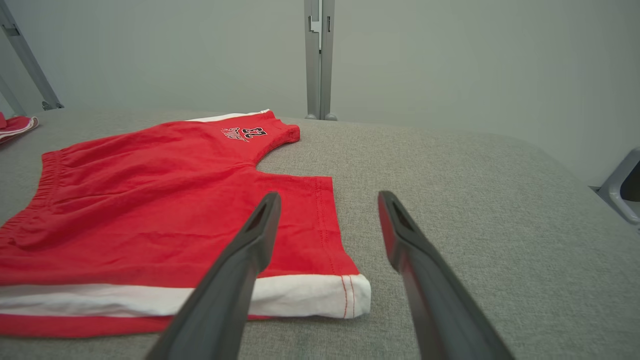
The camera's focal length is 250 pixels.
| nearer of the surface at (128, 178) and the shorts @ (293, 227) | The shorts @ (293, 227). |
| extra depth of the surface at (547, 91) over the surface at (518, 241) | 16 inches. |
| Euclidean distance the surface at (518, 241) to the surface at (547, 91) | 25 inches. |
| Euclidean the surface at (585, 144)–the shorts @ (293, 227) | 37 inches. |
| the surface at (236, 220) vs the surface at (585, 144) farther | The surface at (585, 144). |
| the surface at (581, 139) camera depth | 27 inches. |
